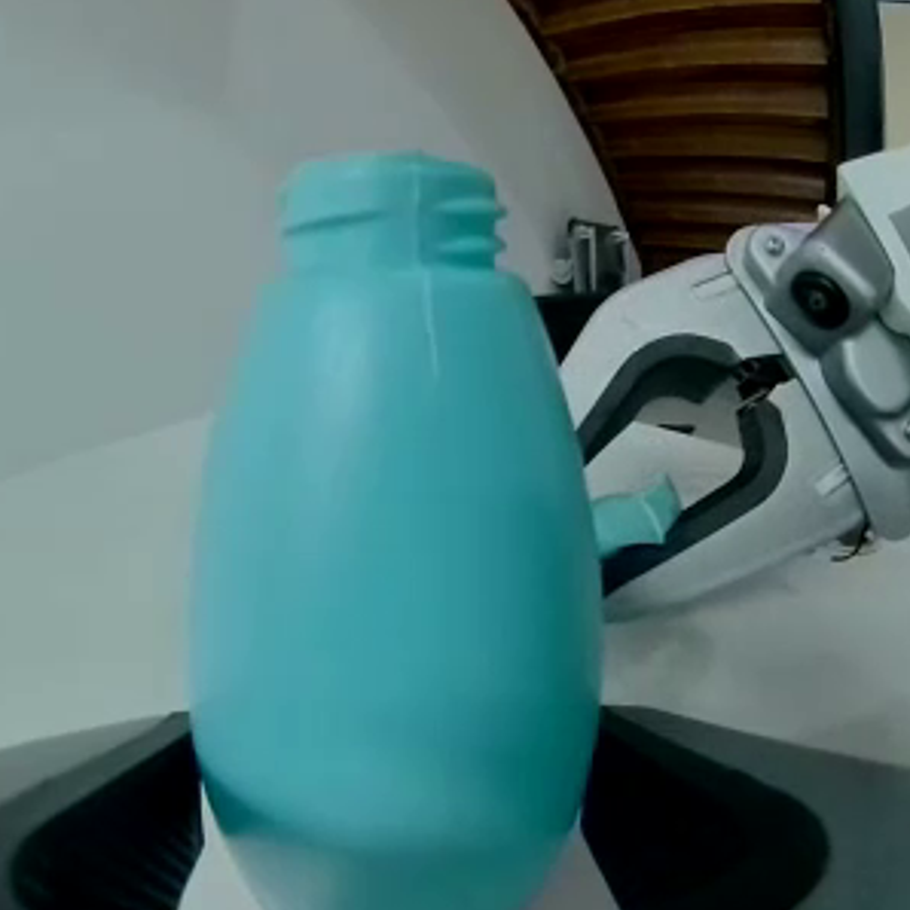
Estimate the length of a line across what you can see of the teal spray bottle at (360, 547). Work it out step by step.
Physical size ≈ 6.0 cm
Opposite edges: (201, 497), (600, 623)
Size in the image = √((600 - 201)² + (623 - 497)²) = 418 px
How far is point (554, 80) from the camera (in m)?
1.682
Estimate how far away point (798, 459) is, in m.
0.109
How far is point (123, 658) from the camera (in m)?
0.172
